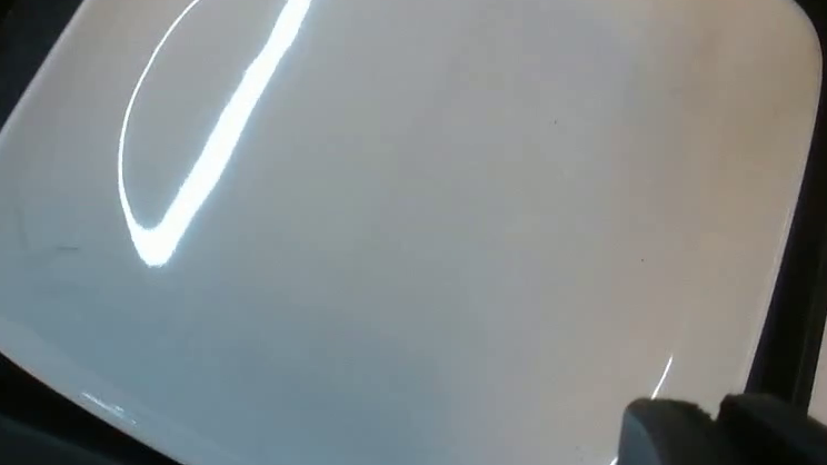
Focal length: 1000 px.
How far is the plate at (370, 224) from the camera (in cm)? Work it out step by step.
Physical size ≈ 24.3 cm
Edges: (57, 43), (752, 348)
Size in the image = sqrt((752 - 57)^2 + (348 - 43)^2) = 759 px
Distance = focal length * physical size / size in the image = 1000 * 24.3 / 759 = 32.0 cm
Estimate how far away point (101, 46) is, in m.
0.334
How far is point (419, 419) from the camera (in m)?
0.301
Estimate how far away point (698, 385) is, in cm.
31.1
